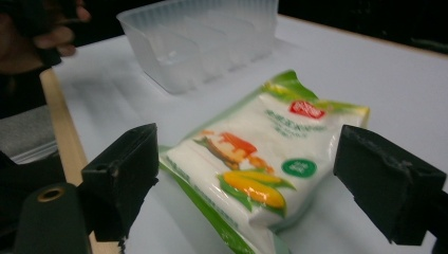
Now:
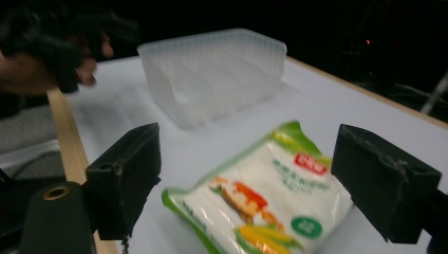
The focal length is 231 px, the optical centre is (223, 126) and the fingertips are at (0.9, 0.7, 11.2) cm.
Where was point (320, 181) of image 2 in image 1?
[317, 124]
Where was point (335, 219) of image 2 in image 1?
[331, 157]
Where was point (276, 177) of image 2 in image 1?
[268, 125]
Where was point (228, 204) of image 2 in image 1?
[213, 154]
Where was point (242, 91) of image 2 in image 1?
[231, 47]
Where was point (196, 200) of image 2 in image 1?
[179, 154]
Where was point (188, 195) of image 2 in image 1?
[172, 150]
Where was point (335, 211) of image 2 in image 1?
[331, 149]
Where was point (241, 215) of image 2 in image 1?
[226, 162]
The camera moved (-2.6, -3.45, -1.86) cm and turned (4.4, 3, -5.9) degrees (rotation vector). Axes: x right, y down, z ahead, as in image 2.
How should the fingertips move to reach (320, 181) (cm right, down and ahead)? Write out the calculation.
Match in image 1: (317, 124)
Lens distortion: small
Without the rotation = (317, 124) rotated by (-4.4, -3, 5.9) degrees = (302, 151)
Parallax in y = 151 - 181 = -30 px
Pixels from centre = 151 - 126 = 25 px
Depth = (focal length * move down - pixels from centre * move ahead) / parallax = (231 * (-3.45) - 25 * (-1.86)) / (-30) = (-796.95 - (-46.5)) / (-30) = -750.45 / (-30) = 25.0 cm
Right of the camera = (x - centre x) * depth / focal length = (320 - 223) * 25.0 / 231 = 10.5 cm
Down from the camera = (y - centre y) * depth / focal length = (181 - 126) * 25.0 / 231 = 6.0 cm
Offset = (right, down, depth) - fingertips = (10.5, 6.0, 25.0) - (0.9, 0.7, 11.2) = (9.6, 5.3, 13.8) cm
Would the fingertips close on that exact spot? no
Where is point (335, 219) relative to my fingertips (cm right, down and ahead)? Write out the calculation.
Match in image 1: (331, 157)
Lens distortion: small
Without the rotation = (331, 157) rotated by (-4.4, -3, 5.9) degrees = (314, 185)
Parallax in y = 185 - 219 = -34 px
Pixels from centre = 185 - 126 = 59 px
Depth = (focal length * move down - pixels from centre * move ahead) / parallax = (231 * (-3.45) - 59 * (-1.86)) / (-34) = (-796.95 - (-109.74)) / (-34) = -687.21 / (-34) = 20.2 cm
Right of the camera = (x - centre x) * depth / focal length = (335 - 223) * 20.2 / 231 = 9.8 cm
Down from the camera = (y - centre y) * depth / focal length = (219 - 126) * 20.2 / 231 = 8.1 cm
Offset = (right, down, depth) - fingertips = (9.8, 8.1, 20.2) - (0.9, 0.7, 11.2) = (8.9, 7.4, 9.0) cm
Would the fingertips close on that exact spot? no
